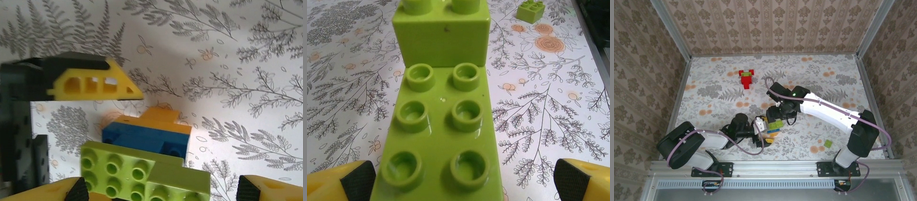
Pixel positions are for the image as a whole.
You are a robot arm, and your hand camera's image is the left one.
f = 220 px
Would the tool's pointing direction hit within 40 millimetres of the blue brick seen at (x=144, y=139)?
Yes.

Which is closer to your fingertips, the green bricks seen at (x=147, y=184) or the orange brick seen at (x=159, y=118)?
The green bricks.

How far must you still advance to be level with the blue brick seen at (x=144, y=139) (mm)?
Approximately 61 millimetres.

